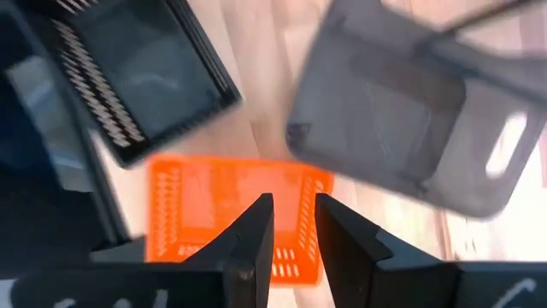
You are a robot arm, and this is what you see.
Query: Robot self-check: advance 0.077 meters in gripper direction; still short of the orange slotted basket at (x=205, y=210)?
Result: yep
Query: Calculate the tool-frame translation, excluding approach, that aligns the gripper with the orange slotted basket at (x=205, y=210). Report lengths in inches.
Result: 3.1 left, 3.8 down
